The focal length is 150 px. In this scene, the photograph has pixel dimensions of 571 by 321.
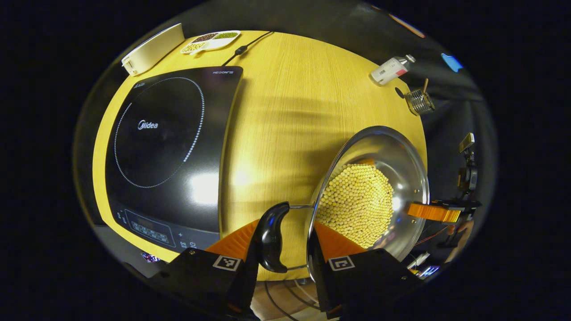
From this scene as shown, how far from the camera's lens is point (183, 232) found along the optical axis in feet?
0.430

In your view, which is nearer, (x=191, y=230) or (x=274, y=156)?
(x=191, y=230)

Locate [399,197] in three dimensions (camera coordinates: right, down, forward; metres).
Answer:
(0.200, 0.068, 0.186)

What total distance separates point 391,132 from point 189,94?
276 millimetres

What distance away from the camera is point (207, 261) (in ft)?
0.176

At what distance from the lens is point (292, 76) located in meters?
0.229

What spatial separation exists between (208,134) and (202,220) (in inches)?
4.72

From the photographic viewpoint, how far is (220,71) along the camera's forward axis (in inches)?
6.25

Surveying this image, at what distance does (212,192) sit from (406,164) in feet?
0.900

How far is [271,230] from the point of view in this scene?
100mm

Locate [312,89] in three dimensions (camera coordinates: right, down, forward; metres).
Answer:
(0.050, -0.159, 0.234)

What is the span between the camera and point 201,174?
0.482 ft

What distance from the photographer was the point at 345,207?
0.176 meters

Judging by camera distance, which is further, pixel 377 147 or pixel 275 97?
pixel 275 97

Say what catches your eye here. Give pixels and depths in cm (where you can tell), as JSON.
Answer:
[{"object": "induction cooktop", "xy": [165, 146], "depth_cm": 13.7}, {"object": "worktop", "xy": [285, 133]}, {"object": "pot", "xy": [370, 196], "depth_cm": 18.4}]

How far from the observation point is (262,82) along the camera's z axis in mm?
215

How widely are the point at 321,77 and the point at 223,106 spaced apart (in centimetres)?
21.6
